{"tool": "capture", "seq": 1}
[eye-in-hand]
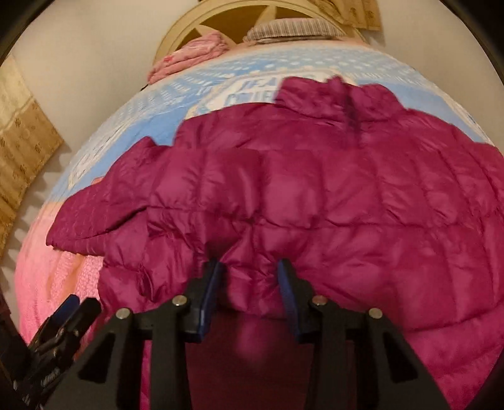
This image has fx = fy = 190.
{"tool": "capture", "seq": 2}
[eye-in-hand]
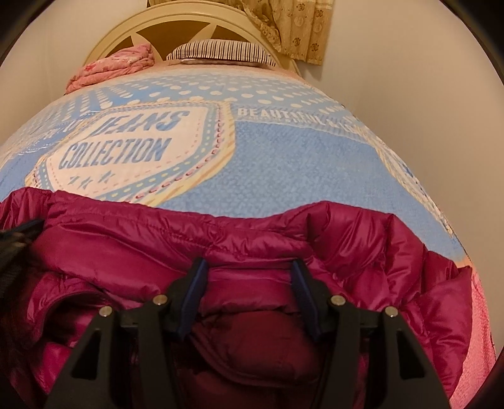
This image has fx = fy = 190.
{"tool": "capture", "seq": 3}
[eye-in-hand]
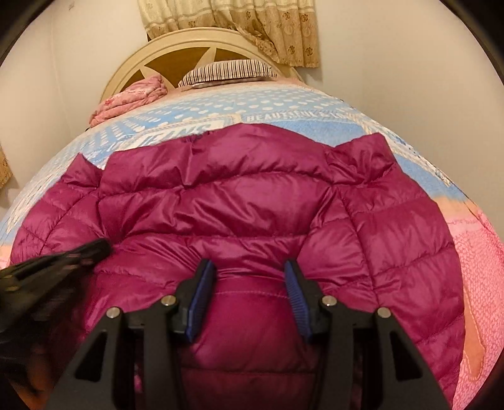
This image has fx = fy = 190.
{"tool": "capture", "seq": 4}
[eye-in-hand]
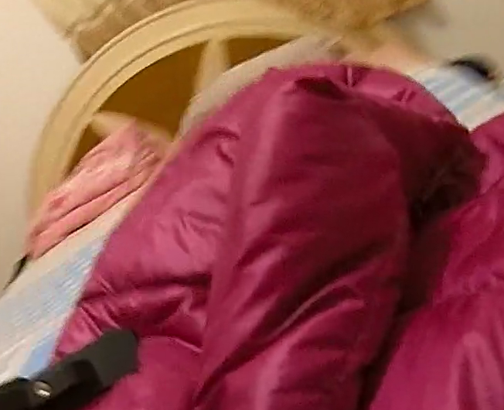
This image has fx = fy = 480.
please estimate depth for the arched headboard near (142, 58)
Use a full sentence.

The distance between the lens and the arched headboard near (142, 58) is 194.5 cm.

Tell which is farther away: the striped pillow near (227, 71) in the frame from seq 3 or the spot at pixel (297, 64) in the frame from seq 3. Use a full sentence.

When the striped pillow near (227, 71) in the frame from seq 3 and the spot at pixel (297, 64) in the frame from seq 3 are compared by camera distance, the farther is the spot at pixel (297, 64) in the frame from seq 3.

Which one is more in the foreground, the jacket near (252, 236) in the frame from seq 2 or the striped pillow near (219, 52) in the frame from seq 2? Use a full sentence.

Between the striped pillow near (219, 52) in the frame from seq 2 and the jacket near (252, 236) in the frame from seq 2, the nearer to the camera turns out to be the jacket.

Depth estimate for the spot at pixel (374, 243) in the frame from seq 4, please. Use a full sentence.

Measured from the camera, the spot at pixel (374, 243) in the frame from seq 4 is 8.9 cm away.

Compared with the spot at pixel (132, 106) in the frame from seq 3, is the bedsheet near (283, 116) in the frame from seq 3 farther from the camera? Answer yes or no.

No

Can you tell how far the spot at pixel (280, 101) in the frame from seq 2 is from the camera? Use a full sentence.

From where the picture was taken, the spot at pixel (280, 101) in the frame from seq 2 is about 38.3 cm away.

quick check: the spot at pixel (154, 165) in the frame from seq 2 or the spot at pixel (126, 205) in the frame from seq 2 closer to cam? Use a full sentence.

Of the spot at pixel (154, 165) in the frame from seq 2 and the spot at pixel (126, 205) in the frame from seq 2, the one in front from the camera's view is the spot at pixel (126, 205) in the frame from seq 2.

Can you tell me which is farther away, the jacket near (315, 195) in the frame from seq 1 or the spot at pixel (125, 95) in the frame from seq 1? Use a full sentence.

Of the jacket near (315, 195) in the frame from seq 1 and the spot at pixel (125, 95) in the frame from seq 1, the more distant from the viewpoint is the spot at pixel (125, 95) in the frame from seq 1.

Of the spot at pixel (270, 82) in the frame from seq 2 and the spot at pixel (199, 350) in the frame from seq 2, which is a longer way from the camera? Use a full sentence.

Of the spot at pixel (270, 82) in the frame from seq 2 and the spot at pixel (199, 350) in the frame from seq 2, the one farther from the camera is the spot at pixel (270, 82) in the frame from seq 2.

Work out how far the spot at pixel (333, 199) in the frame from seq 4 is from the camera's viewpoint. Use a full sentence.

In camera coordinates, the spot at pixel (333, 199) in the frame from seq 4 has a depth of 8.8 cm.

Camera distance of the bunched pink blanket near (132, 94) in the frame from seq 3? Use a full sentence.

The photo places the bunched pink blanket near (132, 94) in the frame from seq 3 at a depth of 92.3 cm.

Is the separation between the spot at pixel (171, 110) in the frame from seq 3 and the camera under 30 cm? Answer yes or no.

No

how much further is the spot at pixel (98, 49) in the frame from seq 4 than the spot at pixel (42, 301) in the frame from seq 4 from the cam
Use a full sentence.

From the viewpoint, the spot at pixel (98, 49) in the frame from seq 4 is farther than the spot at pixel (42, 301) in the frame from seq 4 by approximately 84.6 cm.

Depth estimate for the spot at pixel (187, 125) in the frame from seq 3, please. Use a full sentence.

In camera coordinates, the spot at pixel (187, 125) in the frame from seq 3 has a depth of 42.1 cm.

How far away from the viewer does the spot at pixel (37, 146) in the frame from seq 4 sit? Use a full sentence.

The distance between the lens and the spot at pixel (37, 146) in the frame from seq 4 is 211.9 cm.

